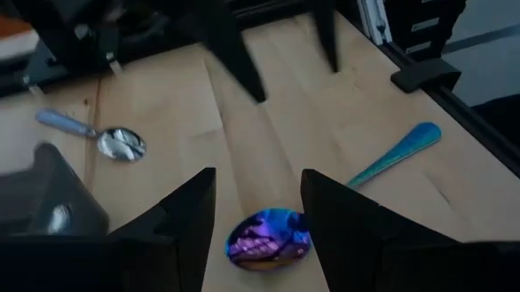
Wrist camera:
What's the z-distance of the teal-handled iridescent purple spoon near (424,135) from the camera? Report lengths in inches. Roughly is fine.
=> 9 in.
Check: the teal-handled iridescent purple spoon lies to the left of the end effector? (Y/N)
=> N.
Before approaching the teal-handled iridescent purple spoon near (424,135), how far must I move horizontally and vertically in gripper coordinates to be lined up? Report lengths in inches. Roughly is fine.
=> 6 in to the right / 1 in down.
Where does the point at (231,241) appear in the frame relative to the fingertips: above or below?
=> Below.
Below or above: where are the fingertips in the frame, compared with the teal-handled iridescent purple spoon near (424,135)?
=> Below.
